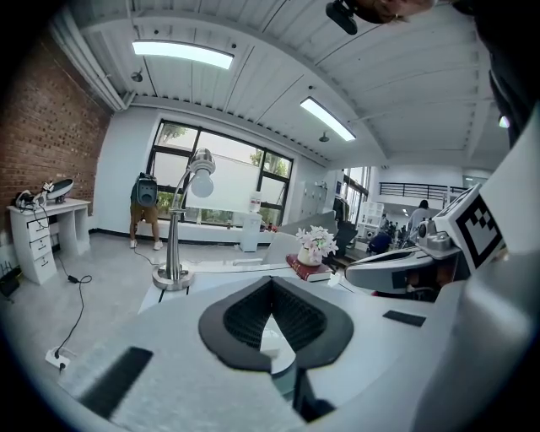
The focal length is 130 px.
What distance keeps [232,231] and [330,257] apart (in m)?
2.215

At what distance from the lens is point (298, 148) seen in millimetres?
3234

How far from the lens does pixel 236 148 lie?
2.903 m

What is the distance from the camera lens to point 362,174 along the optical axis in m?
4.821

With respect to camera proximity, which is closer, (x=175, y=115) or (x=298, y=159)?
(x=175, y=115)

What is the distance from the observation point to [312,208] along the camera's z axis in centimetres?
330.5

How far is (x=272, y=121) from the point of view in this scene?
95.20 inches

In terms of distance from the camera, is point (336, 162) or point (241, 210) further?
point (336, 162)

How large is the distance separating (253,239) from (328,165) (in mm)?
3327

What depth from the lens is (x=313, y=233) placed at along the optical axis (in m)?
0.594

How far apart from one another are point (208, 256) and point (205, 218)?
3.316 ft

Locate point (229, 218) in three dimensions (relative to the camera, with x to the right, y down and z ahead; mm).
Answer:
(-991, 124, 3063)

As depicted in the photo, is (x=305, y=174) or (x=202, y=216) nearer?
(x=202, y=216)

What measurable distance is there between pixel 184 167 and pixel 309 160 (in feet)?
10.980

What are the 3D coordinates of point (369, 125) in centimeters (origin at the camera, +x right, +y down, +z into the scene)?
(179.0, -160.5, 166.8)

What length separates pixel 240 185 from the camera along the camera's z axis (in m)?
3.078

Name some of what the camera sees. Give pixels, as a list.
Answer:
- plate (272, 337)
- windows (171, 164)

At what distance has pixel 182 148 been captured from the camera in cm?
233.2
